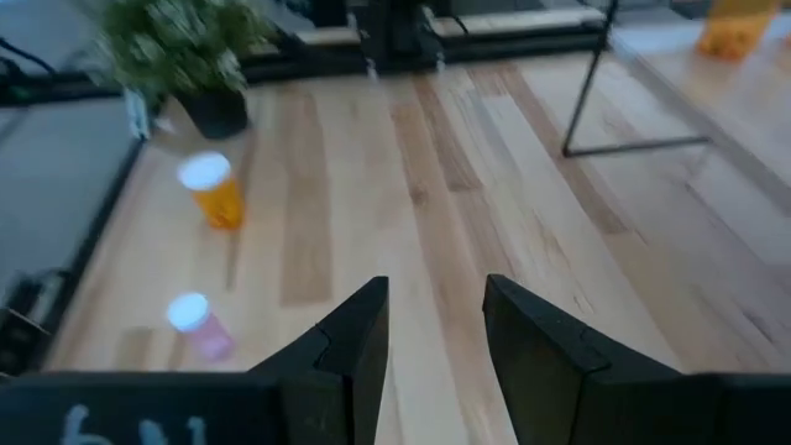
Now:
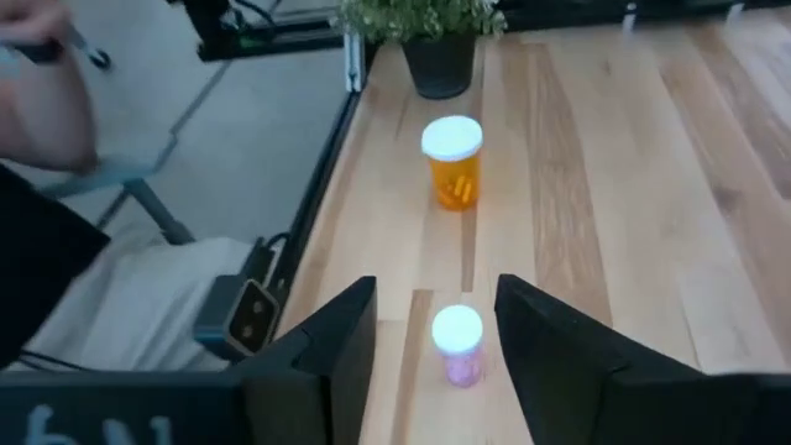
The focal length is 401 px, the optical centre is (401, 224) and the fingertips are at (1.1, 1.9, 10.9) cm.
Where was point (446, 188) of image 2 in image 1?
[215, 212]
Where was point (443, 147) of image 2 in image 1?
[197, 179]
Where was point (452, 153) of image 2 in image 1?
[205, 184]
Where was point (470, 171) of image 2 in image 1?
[233, 196]
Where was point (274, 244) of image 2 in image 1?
[43, 277]
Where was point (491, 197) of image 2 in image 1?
[255, 215]
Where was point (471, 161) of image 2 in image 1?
[230, 189]
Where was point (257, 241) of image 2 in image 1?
[18, 275]
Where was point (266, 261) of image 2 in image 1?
[30, 293]
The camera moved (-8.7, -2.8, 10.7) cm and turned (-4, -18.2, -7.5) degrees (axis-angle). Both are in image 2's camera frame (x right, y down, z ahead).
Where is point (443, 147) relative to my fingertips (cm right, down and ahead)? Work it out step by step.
Match in image 1: (197, 179)
Lens distortion: small
With the camera's turn undone = (197, 179) rotated by (4, 18.2, 7.5) degrees = (346, 140)
Shift in x = 346 - 443 = -97 px
Pixels from centre = 346 - 401 = -55 px
Depth = (focal length * move right - pixels from centre * move ahead) / shift = (401 * (-8.7) - (-55) * 10.7) / (-97) = (-3488.7 - (-588.5)) / (-97) = -2900.2 / (-97) = 29.9 cm
Right of the camera = (x - centre x) * depth / focal length = (443 - 401) * 29.9 / 401 = 3.1 cm
Down from the camera = (y - centre y) * depth / focal length = (147 - 224) * 29.9 / 401 = -5.7 cm
From the fingertips = (right, down, depth) - fingertips = (3.1, -5.7, 29.9) - (1.1, 1.9, 10.9) = (2.0, -7.6, 19.0) cm
Between the fingers? no
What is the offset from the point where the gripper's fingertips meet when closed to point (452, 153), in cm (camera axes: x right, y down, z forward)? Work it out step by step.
Match in image 1: (205, 184)
Lens distortion: small
With the camera's turn undone = (205, 184) rotated by (4, 18.2, 7.5) degrees = (352, 145)
Shift in x = 352 - 452 = -100 px
Pixels from centre = 352 - 401 = -49 px
Depth = (focal length * move right - pixels from centre * move ahead) / shift = (401 * (-8.7) - (-49) * 10.7) / (-100) = (-3488.7 - (-524.3)) / (-100) = -2964.4 / (-100) = 29.6 cm
Right of the camera = (x - centre x) * depth / focal length = (452 - 401) * 29.6 / 401 = 3.8 cm
Down from the camera = (y - centre y) * depth / focal length = (153 - 224) * 29.6 / 401 = -5.2 cm
From the fingertips = (right, down, depth) - fingertips = (3.8, -5.2, 29.6) - (1.1, 1.9, 10.9) = (2.7, -7.1, 18.7) cm
Between the fingers? no
